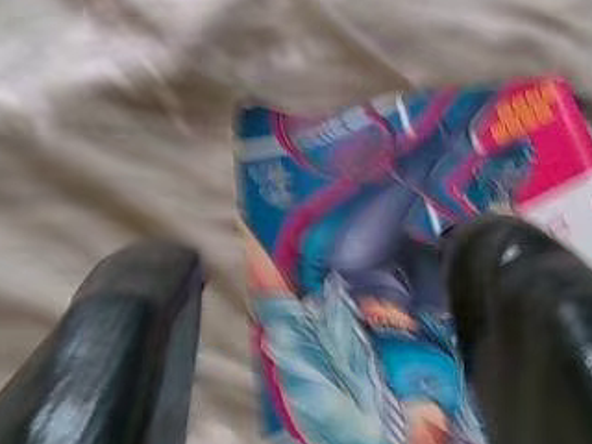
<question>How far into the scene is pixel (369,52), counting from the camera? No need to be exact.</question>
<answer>13 in</answer>
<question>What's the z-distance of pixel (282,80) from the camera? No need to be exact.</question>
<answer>13 in</answer>
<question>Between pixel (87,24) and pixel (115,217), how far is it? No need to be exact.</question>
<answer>5 in</answer>
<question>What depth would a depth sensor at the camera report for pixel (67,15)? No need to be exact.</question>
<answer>15 in</answer>
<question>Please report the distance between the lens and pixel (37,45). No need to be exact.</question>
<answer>14 in</answer>
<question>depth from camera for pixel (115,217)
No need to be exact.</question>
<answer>12 in</answer>
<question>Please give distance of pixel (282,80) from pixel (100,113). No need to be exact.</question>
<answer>3 in</answer>
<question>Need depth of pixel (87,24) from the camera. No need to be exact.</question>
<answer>14 in</answer>
